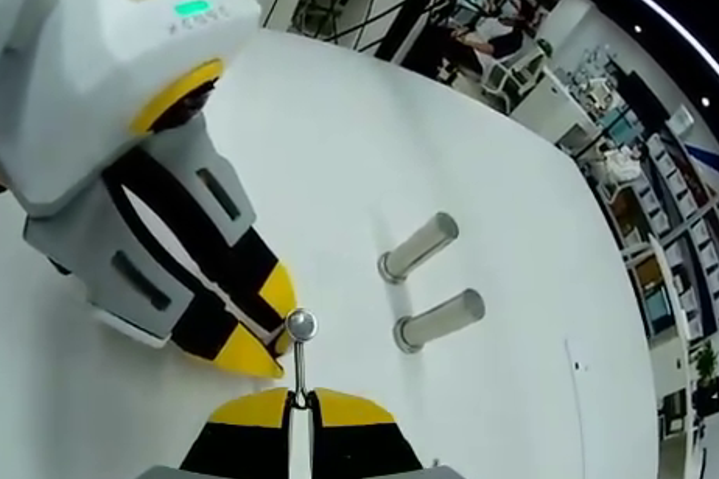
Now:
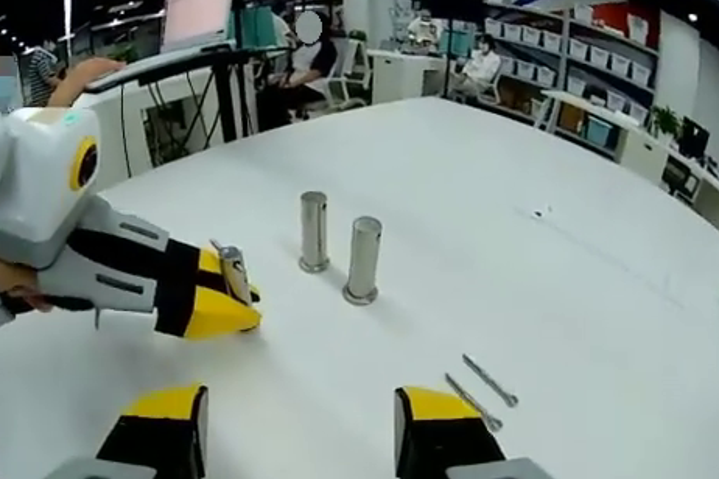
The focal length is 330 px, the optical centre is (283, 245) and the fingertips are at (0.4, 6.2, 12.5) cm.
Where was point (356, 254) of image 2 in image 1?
[441, 314]
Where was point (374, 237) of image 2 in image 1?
[471, 314]
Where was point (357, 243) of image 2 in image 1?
[452, 308]
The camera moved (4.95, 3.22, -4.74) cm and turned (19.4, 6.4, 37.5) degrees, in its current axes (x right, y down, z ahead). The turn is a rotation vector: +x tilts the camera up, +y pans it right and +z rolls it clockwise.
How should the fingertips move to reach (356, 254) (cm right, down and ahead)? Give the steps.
Match in image 1: (441, 314)
Lens distortion: too large to triangulate
Estimated depth ≈ 21.9 cm
Right of the camera = (x − centre x) × depth ÷ focal length = (356 − 283) × 21.9 ÷ 330 = 4.8 cm
Down from the camera = (y − centre y) × depth ÷ focal length = (254 − 245) × 21.9 ÷ 330 = 0.6 cm
Offset = (right, down, depth) − fingertips = (4.8, 0.6, 21.9) − (0.4, 6.2, 12.5) = (4.4, -5.6, 9.4) cm
Would the fingertips close on that exact spot? no
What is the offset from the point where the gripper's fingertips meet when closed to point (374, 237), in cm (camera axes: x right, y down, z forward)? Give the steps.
Match in image 1: (471, 314)
Lens distortion: too large to triangulate
Estimated depth ≈ 20.7 cm
Right of the camera = (x − centre x) × depth ÷ focal length = (374 − 283) × 20.7 ÷ 330 = 5.7 cm
Down from the camera = (y − centre y) × depth ÷ focal length = (237 − 245) × 20.7 ÷ 330 = -0.5 cm
Offset = (right, down, depth) − fingertips = (5.7, -0.5, 20.7) − (0.4, 6.2, 12.5) = (5.3, -6.7, 8.2) cm
Would the fingertips close on that exact spot? no
